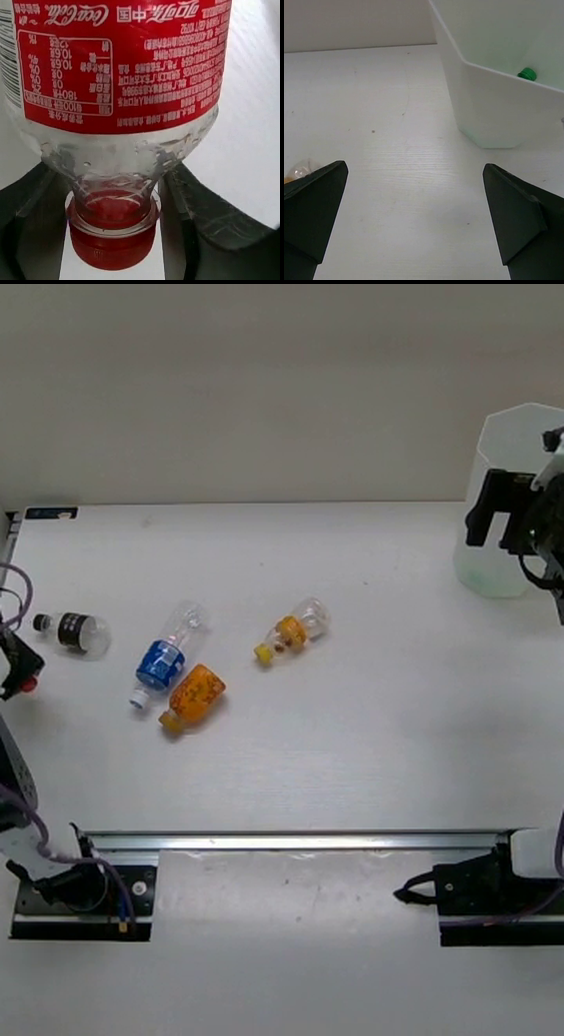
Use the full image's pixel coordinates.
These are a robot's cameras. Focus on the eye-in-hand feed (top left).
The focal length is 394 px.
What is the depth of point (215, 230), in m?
0.07
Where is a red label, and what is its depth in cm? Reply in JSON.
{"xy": [116, 52], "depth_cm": 8.3}
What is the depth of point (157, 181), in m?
0.11
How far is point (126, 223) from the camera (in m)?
0.12
